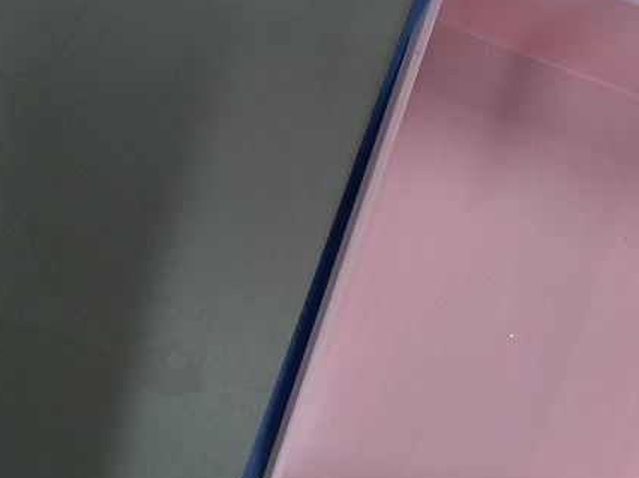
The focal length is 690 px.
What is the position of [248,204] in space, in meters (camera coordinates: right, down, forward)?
(-0.038, -0.019, 0.377)

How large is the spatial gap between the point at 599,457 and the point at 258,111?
279 millimetres

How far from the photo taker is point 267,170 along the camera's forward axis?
0.376 m

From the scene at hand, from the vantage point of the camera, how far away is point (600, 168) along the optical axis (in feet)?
1.266

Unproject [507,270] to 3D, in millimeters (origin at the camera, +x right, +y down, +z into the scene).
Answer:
(106, 18, 388)

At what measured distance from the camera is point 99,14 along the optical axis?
0.364 meters

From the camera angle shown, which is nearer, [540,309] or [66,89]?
[66,89]

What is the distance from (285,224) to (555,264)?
155 millimetres

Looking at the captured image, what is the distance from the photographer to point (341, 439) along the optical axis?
390mm

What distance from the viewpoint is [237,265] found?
0.380 metres

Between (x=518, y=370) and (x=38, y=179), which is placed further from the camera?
(x=518, y=370)

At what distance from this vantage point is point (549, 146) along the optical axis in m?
0.383

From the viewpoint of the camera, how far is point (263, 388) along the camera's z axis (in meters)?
0.387

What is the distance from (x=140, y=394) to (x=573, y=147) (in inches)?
10.87

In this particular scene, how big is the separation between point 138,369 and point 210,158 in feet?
0.396

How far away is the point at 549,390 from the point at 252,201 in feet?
0.659

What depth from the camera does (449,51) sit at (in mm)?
374

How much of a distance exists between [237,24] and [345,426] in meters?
0.227

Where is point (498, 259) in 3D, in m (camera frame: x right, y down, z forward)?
(0.101, 0.012, 0.387)

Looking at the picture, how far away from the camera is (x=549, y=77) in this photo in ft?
1.246
